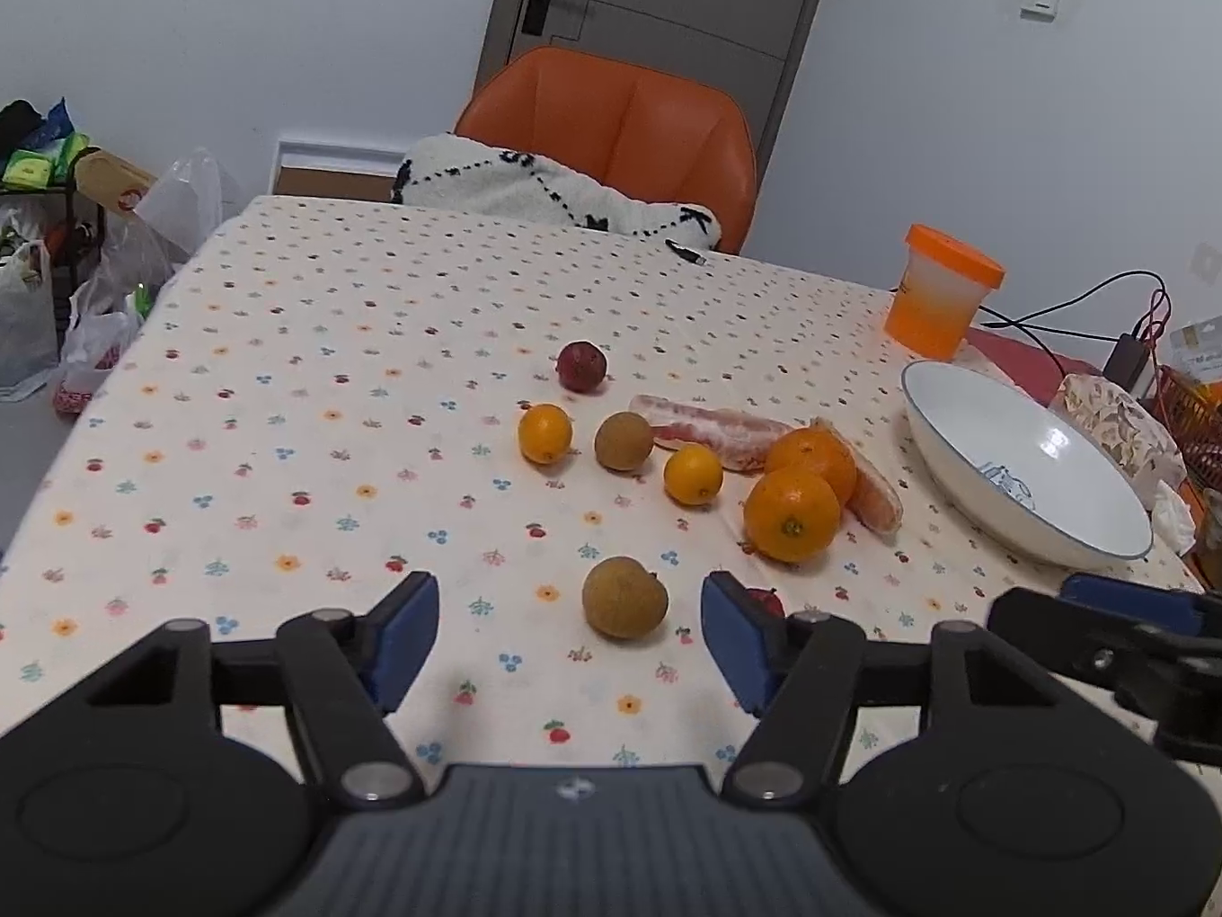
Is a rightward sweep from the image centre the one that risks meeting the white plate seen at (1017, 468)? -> yes
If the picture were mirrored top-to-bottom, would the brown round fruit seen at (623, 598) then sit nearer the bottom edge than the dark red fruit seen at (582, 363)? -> no
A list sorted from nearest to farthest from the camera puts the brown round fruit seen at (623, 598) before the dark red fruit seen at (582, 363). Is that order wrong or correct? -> correct
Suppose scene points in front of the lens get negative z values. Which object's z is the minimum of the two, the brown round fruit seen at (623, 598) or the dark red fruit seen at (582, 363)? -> the dark red fruit
